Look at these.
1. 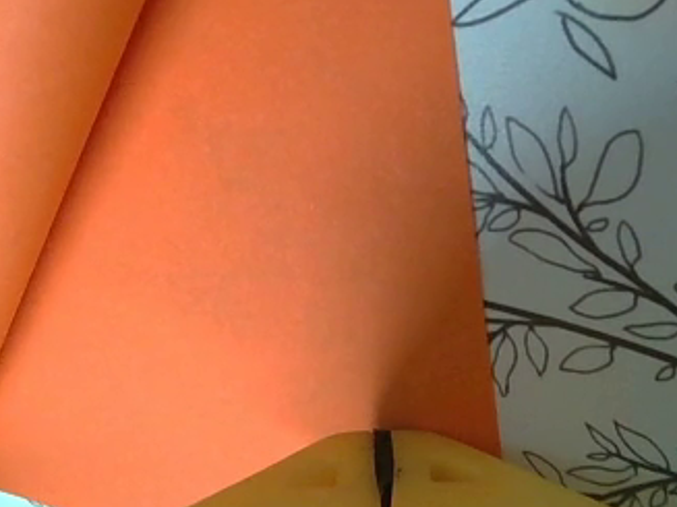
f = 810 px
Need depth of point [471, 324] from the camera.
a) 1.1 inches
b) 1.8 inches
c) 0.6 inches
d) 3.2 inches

d)

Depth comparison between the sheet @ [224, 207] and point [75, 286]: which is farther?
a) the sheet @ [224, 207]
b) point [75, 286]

b)

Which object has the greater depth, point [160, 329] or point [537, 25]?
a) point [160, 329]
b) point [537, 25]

a)

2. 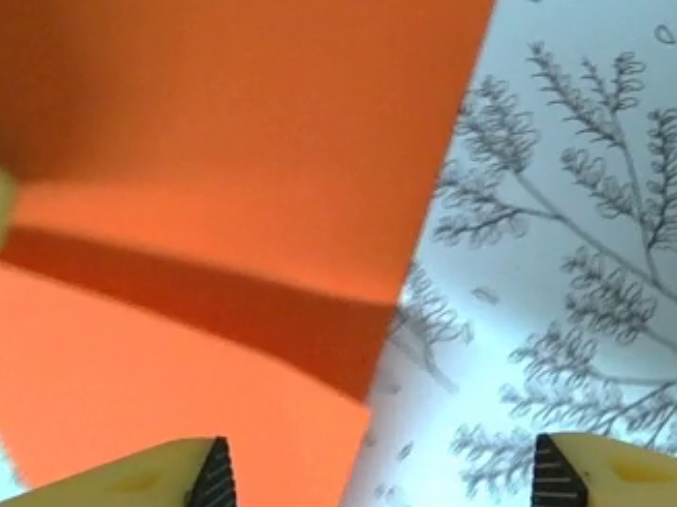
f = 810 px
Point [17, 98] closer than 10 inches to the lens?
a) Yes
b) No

a)

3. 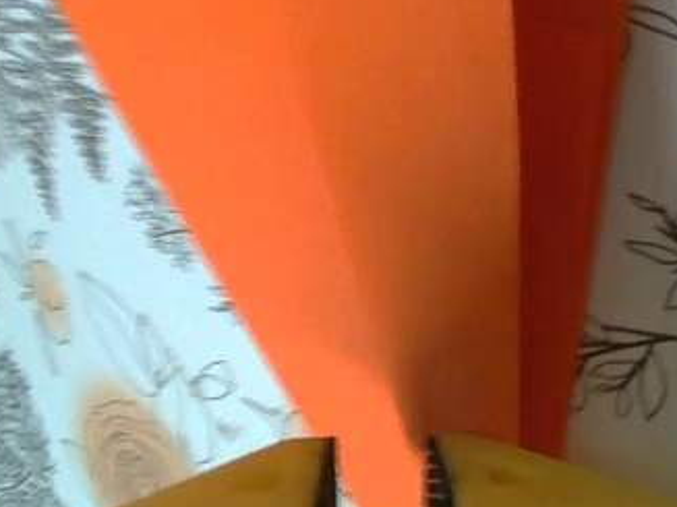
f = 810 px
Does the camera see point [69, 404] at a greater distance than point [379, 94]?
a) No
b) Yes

b)

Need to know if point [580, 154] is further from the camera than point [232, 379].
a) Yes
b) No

b)

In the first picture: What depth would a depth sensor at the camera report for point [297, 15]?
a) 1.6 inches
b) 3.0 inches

b)

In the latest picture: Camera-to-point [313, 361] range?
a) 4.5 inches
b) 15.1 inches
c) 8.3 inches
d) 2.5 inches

a)

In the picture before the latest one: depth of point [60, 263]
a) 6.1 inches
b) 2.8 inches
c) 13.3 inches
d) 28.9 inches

a)

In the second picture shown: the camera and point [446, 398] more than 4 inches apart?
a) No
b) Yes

b)

